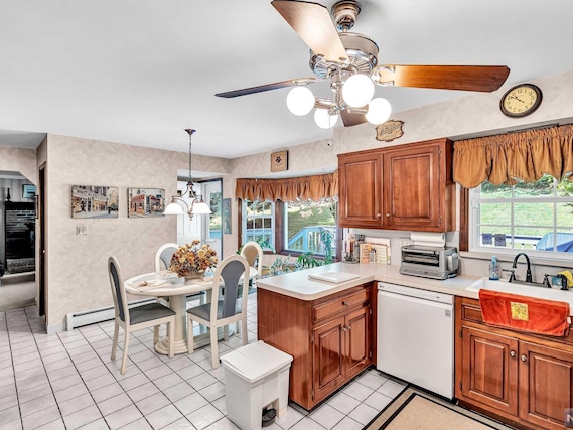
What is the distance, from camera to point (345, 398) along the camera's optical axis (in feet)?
7.94

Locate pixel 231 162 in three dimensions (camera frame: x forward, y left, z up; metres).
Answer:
(5.56, 1.00, 0.95)

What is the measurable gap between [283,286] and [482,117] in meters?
2.10

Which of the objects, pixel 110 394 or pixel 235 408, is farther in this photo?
pixel 110 394

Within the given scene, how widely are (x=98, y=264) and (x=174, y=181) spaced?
5.12ft

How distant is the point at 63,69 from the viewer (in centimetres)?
204

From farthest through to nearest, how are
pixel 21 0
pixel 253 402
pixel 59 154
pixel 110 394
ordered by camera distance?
pixel 59 154, pixel 110 394, pixel 253 402, pixel 21 0

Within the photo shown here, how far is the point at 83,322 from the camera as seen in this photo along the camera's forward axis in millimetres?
3963

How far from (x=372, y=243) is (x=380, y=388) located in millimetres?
1405

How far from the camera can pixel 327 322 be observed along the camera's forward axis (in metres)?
2.32

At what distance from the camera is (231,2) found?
54.4 inches

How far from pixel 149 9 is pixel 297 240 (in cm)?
443

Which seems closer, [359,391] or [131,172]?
[359,391]

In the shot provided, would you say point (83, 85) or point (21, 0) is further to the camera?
point (83, 85)

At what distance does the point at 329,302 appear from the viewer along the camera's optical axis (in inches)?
91.9

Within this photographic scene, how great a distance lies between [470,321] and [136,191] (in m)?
4.26

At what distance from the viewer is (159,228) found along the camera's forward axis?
4657mm

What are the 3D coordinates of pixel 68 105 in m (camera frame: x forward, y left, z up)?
(2.71, 1.91, 0.96)

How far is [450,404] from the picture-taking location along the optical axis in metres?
2.33

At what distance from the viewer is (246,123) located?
3.32 metres

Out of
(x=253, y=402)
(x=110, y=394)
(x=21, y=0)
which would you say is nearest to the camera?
(x=21, y=0)

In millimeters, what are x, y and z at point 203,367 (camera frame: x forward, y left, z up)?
(2933, 785, -1447)

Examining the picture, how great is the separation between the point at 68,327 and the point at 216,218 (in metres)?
3.06
